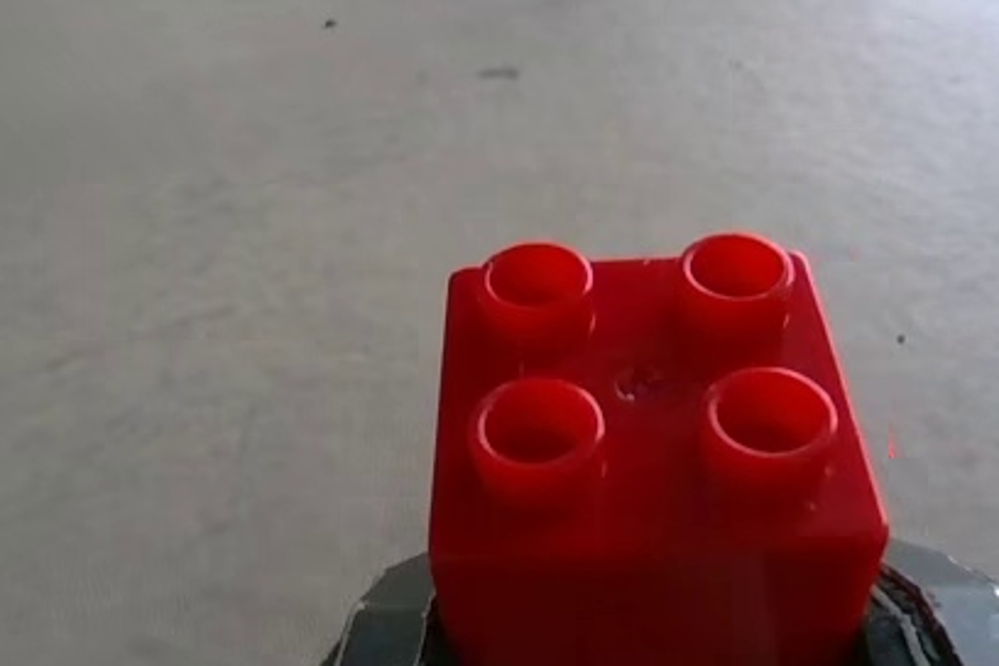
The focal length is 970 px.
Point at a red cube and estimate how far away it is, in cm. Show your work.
Pixel: (659, 517)
Opposite edges: (432, 516), (878, 496)
Size in the image = sqrt((878 - 432)**2 + (516 - 496)**2) = 446 px
True size ~ 3.2 cm
Depth = focal length * true size / size in the image = 970 * 3.2 / 446 = 7.0 cm
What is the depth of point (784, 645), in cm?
7.4
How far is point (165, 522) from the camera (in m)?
0.14
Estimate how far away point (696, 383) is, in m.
0.08
